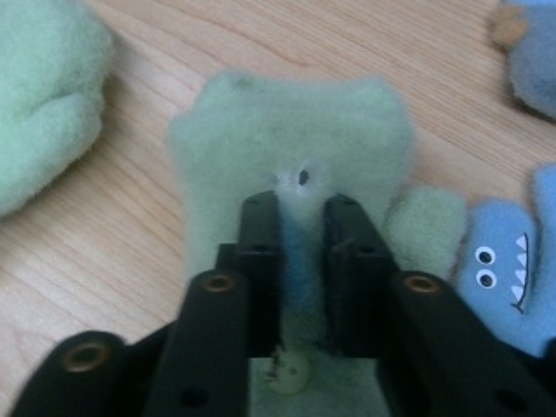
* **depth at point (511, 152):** 13.3cm
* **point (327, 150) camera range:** 8.8cm
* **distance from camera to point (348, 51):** 14.5cm
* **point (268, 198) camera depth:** 8.6cm
